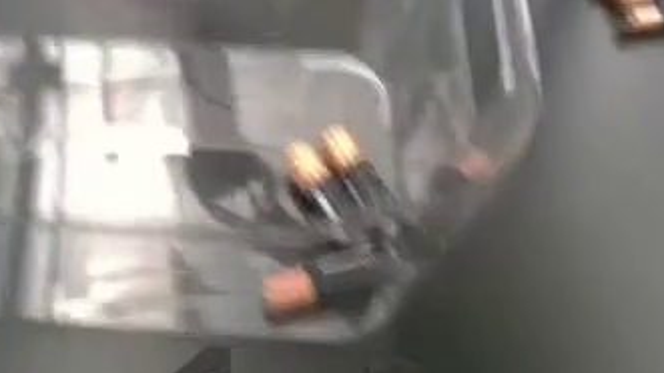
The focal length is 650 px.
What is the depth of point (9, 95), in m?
0.313
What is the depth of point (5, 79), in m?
0.318
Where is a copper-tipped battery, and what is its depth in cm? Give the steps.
Pixel: (348, 271)
Opposite edges: (263, 302), (388, 258)
Span in the image = √((388 − 263)² + (302 − 258)²) = 133 px
Real span ≈ 5.5 cm
Distance from the camera = focal length × real span / span in the image = 650 × 5.5 / 133 = 26.9 cm
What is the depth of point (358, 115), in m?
0.309
